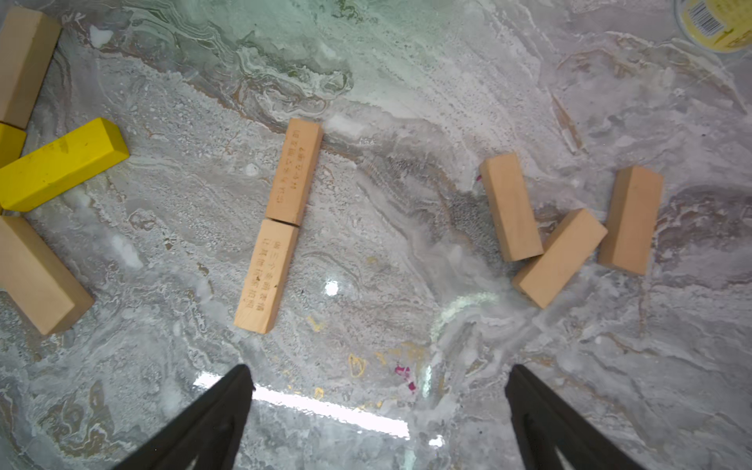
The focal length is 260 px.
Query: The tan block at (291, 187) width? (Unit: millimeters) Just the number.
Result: 27
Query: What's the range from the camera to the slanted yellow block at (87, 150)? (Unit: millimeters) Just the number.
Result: 201
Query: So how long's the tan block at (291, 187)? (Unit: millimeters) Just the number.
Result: 74
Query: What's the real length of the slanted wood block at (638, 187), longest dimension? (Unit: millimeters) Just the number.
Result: 75
